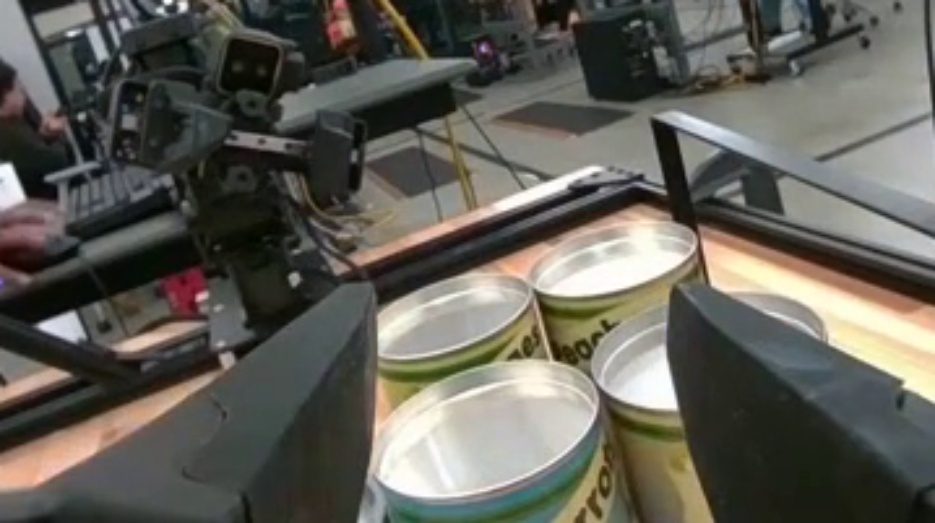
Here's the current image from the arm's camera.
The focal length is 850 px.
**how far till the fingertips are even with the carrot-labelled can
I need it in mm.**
75

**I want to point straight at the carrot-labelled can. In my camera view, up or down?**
down

